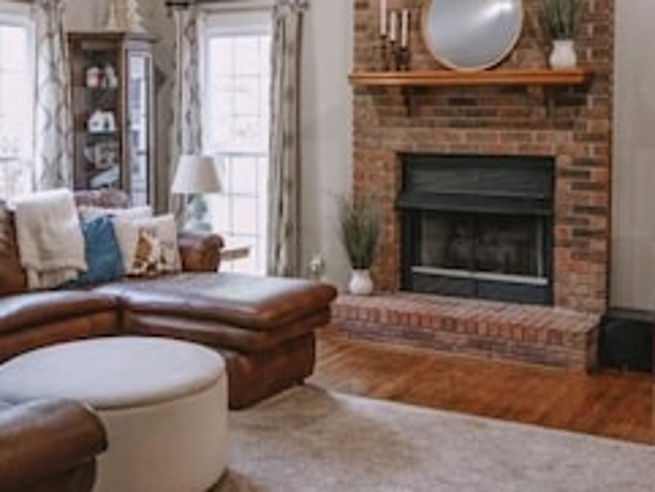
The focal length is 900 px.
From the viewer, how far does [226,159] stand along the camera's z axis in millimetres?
6781

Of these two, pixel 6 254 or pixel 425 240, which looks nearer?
pixel 6 254

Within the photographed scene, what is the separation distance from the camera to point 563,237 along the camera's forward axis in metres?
5.48

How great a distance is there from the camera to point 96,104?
20.7ft

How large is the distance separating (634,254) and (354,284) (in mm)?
1757

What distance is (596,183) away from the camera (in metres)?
5.38

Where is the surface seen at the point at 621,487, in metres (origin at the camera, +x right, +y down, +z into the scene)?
(1.09, 0.89, 3.50)

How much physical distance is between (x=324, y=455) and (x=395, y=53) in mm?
2939

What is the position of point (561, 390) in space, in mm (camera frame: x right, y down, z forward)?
(1206, 729, 4794)

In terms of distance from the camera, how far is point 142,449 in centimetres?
309

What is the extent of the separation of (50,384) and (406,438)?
156cm

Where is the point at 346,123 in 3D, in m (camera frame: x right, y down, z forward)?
(0.13, -0.87, 6.24)

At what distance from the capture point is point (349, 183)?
6.26 metres

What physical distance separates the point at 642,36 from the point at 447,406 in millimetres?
2472

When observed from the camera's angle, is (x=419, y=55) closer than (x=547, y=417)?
No

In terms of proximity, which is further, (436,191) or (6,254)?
(436,191)

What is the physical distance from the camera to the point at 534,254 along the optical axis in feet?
18.8

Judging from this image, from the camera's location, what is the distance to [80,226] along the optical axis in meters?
5.06

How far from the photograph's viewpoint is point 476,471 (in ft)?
11.9

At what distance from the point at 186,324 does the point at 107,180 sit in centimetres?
226

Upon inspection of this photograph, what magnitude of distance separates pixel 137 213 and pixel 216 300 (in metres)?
1.23
